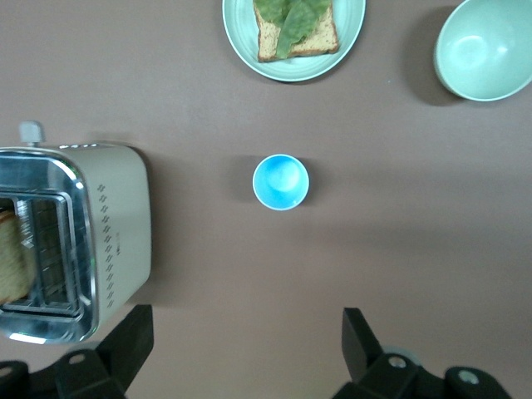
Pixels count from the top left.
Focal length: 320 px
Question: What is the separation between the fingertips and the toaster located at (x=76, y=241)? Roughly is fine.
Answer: 31 cm.

